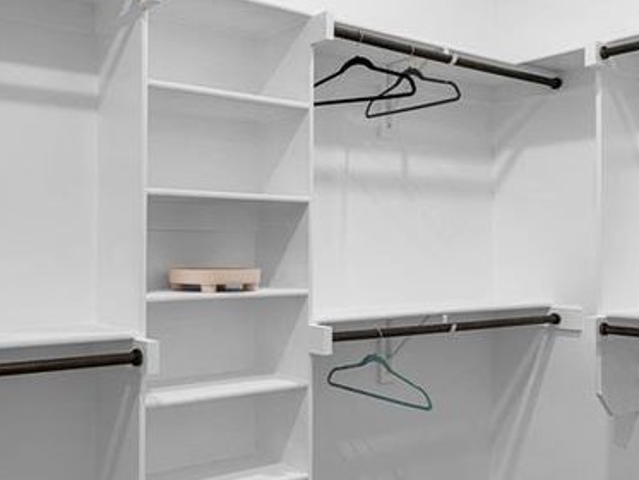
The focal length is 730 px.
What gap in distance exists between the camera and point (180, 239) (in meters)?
2.39

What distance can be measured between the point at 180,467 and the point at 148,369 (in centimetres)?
58

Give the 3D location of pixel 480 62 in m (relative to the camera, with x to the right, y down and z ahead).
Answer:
(0.59, -0.68, 3.00)

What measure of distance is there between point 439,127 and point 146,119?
1.66m

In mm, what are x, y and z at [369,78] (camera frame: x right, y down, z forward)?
(178, -653, 3061)

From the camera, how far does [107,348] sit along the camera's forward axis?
1.97 m

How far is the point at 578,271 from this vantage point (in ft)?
10.8

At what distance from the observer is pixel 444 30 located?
345 centimetres

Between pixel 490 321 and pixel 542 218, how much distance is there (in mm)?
669

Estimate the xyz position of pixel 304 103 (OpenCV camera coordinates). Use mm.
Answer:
(-65, -441, 2420)

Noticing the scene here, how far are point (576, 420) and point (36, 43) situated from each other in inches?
104

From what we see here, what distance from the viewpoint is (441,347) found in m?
3.35

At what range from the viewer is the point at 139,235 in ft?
6.62

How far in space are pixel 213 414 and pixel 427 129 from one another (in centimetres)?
158

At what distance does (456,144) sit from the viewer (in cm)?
345

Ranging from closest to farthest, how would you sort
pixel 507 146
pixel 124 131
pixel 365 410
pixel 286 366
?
pixel 124 131, pixel 286 366, pixel 365 410, pixel 507 146

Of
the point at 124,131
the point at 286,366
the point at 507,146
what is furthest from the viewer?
the point at 507,146

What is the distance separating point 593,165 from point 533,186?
275 mm

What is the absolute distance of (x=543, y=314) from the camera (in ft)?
10.6

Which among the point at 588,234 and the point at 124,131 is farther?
the point at 588,234

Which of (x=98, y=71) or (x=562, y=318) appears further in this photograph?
(x=562, y=318)

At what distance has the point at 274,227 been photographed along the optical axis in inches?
100

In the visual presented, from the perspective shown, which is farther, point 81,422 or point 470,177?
point 470,177
